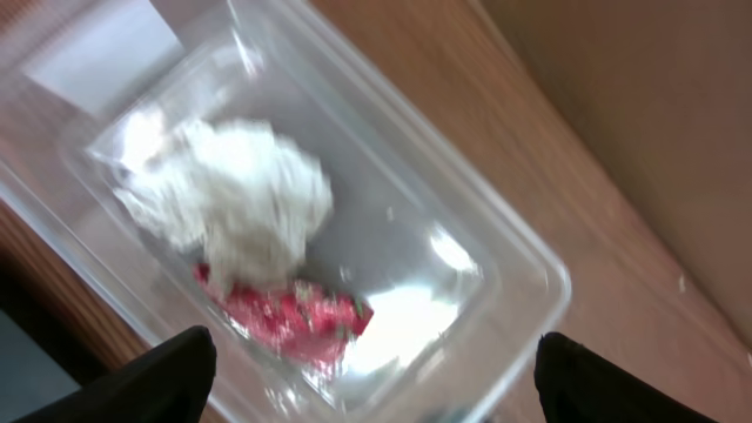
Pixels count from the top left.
Question: Fingertips: closer than 40 cm to the red wrapper? (yes/no)
Answer: yes

